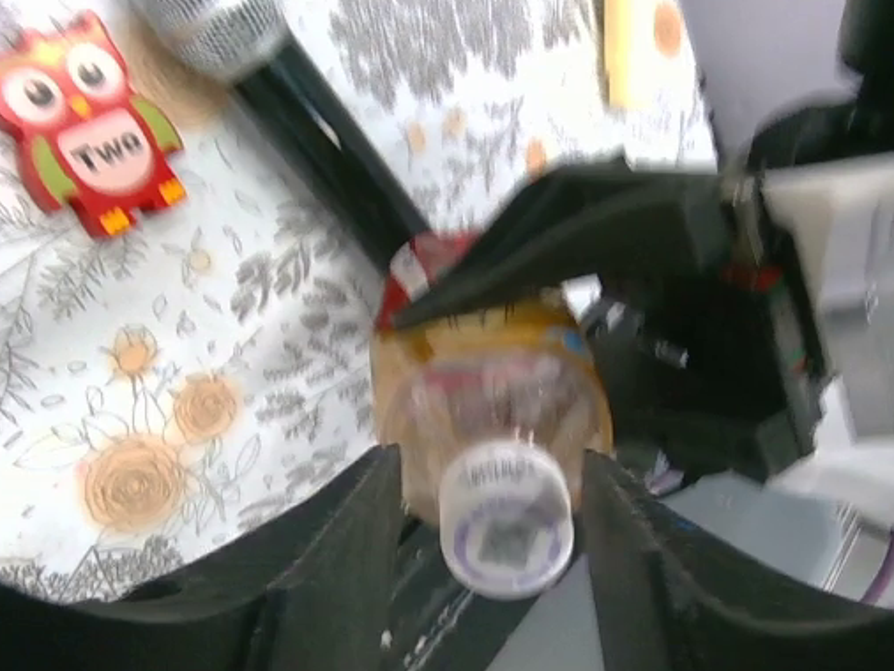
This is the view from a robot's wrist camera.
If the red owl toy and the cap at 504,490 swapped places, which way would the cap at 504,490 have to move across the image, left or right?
left
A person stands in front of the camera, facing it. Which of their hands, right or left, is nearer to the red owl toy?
right
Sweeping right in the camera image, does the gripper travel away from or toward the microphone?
away from
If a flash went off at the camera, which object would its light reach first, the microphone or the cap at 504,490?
the cap
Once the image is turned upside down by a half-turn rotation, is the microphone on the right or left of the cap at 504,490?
right
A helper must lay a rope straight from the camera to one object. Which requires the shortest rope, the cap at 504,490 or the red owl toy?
the cap
